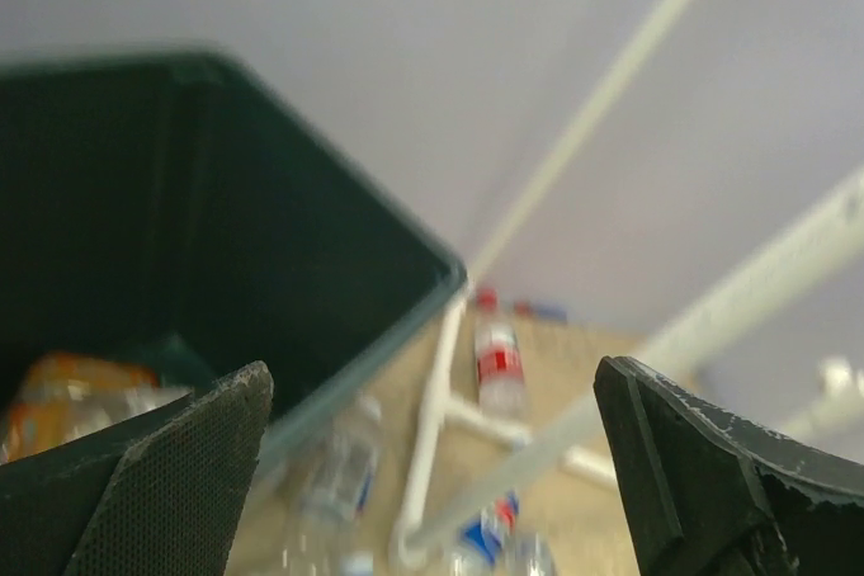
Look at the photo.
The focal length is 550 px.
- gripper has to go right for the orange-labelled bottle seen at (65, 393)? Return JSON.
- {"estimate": false}
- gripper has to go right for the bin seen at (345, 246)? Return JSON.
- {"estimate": false}
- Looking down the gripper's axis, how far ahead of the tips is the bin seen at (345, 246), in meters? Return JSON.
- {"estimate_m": 0.209}
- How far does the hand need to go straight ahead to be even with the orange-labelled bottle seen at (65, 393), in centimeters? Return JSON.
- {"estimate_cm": 14.0}
